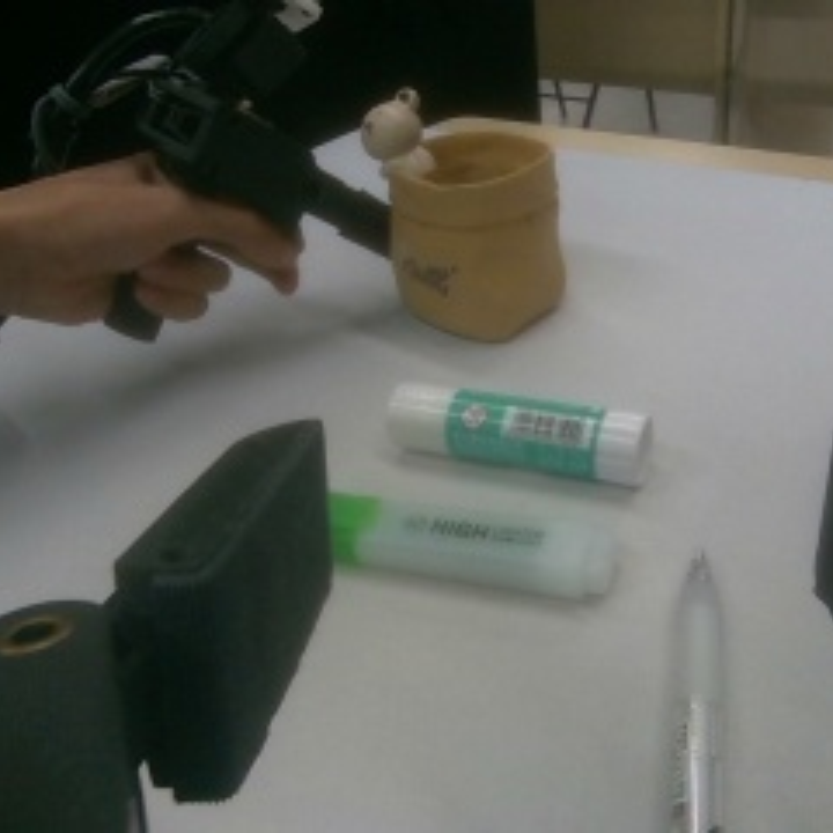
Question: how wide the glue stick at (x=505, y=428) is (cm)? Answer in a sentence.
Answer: The glue stick at (x=505, y=428) measures 2.5 centimeters across.

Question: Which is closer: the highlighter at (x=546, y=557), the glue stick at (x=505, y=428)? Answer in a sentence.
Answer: For the highlighter at (x=546, y=557) versus the glue stick at (x=505, y=428), closer to the camera is the highlighter.

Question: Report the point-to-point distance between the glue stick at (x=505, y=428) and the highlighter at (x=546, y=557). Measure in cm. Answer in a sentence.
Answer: The glue stick at (x=505, y=428) and the highlighter at (x=546, y=557) are 5.8 centimeters apart.

